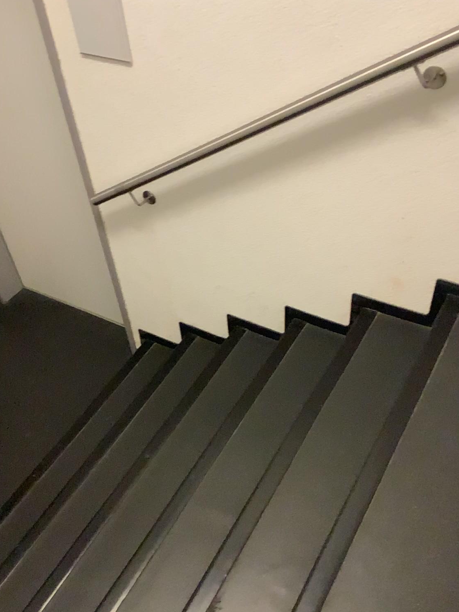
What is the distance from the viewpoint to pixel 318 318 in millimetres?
2477

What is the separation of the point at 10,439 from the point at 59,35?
179 centimetres

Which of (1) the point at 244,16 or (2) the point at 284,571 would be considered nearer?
(2) the point at 284,571

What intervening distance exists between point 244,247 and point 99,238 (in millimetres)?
755

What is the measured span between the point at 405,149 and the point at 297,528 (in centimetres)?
108

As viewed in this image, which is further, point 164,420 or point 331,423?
point 164,420

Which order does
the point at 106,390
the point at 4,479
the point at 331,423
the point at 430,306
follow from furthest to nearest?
1. the point at 106,390
2. the point at 4,479
3. the point at 430,306
4. the point at 331,423

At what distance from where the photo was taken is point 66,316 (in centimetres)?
363

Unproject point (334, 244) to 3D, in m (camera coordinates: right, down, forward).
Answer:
(0.35, -0.20, 2.19)

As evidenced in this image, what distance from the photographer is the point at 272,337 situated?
2.63m

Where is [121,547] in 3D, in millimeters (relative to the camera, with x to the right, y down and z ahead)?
(-345, 770, 2062)

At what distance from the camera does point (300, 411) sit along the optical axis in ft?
6.94

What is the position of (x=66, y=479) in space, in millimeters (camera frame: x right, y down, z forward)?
(-659, 698, 2609)

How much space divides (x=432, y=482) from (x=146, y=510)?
99cm

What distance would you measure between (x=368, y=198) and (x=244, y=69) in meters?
0.53

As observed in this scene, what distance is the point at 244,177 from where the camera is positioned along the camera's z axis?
7.29 ft

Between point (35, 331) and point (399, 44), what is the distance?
8.33 feet

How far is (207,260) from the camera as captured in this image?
8.48 ft

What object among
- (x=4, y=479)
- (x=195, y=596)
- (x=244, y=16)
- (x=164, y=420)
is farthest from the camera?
(x=4, y=479)

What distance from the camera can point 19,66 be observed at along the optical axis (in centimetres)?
261

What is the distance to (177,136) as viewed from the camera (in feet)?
7.38

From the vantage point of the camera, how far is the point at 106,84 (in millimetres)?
2242

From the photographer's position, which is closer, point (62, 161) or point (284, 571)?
point (284, 571)
